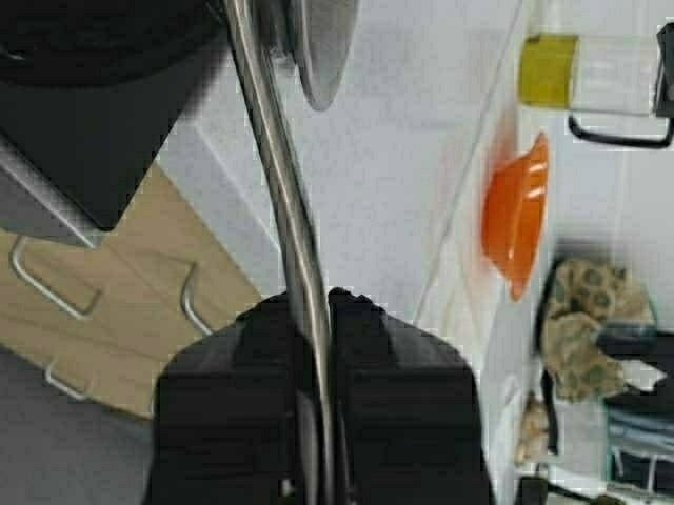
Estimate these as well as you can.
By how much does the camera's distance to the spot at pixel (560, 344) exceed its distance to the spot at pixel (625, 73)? ~0.61 m
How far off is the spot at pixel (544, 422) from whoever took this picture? ~1.43 m
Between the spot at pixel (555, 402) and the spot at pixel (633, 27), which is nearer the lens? The spot at pixel (633, 27)
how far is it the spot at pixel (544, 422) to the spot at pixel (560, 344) ~0.17 m
